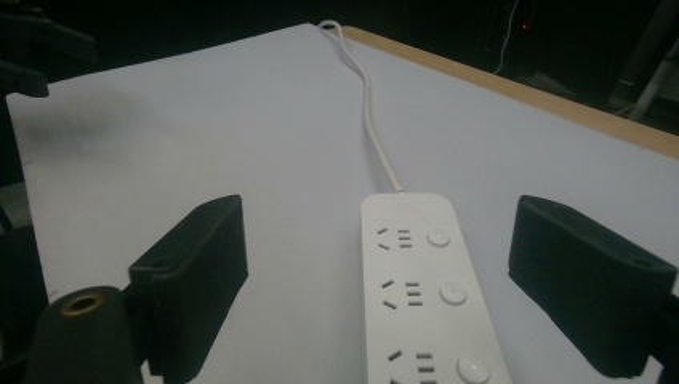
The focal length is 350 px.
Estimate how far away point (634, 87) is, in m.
1.509
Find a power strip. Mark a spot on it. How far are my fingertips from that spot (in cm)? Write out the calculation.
Where the fingertips would meet: at (366, 212), depth ≈ 11.2 cm
Power strip: at (425, 288), depth ≈ 19.9 cm
Forward = object depth − fingertip depth = 19.9 − 11.2 = 8.7 cm
Right of the fingertips ≈ 4.0 cm
Down from the fingertips ≈ 4.9 cm
Total distance = √(forward² + right² + down²) = √(8.7² + 4.0² + 4.9²) = 10.8 cm
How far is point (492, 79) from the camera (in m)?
0.484
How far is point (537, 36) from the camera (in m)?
1.793
